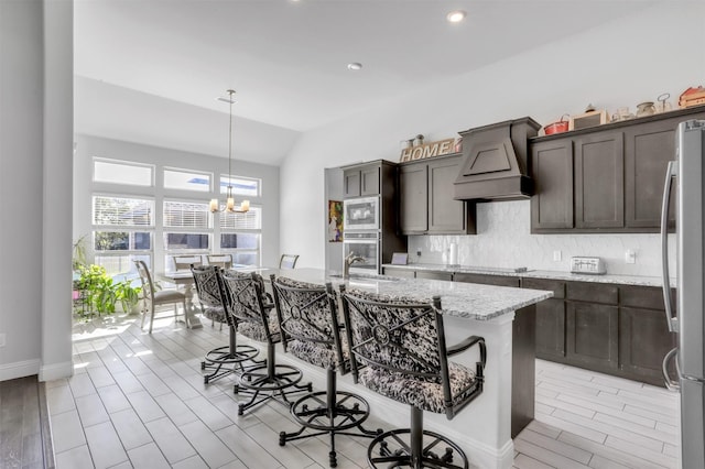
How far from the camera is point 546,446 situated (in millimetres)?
2164

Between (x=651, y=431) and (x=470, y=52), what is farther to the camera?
(x=470, y=52)

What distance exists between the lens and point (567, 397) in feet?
9.34

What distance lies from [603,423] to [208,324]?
482 cm

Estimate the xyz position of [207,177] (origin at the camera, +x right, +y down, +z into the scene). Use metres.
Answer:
(-3.08, -1.21, 7.47)

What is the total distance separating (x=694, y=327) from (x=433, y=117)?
14.7 ft

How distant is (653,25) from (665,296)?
3379mm

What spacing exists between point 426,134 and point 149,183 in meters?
5.19

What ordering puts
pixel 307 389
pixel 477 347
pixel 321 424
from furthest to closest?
pixel 307 389 → pixel 321 424 → pixel 477 347

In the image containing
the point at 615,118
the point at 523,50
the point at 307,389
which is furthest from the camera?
the point at 523,50

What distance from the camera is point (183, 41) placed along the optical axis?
13.1 feet

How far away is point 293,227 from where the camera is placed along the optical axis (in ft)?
26.1

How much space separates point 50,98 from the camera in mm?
3195

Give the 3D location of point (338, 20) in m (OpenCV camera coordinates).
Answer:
(-0.14, -2.23, 3.66)

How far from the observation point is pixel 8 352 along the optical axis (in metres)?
3.19

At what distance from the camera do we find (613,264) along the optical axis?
3713mm

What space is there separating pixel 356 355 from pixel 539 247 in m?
3.37

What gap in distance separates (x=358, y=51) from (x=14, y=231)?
13.1 feet

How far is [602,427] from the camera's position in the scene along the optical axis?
2398 millimetres

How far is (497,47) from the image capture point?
419cm

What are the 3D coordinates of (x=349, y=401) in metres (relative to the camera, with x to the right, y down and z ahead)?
(-0.02, 1.27, 2.66)

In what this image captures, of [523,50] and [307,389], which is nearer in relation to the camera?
[307,389]

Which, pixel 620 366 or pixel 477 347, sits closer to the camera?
pixel 477 347
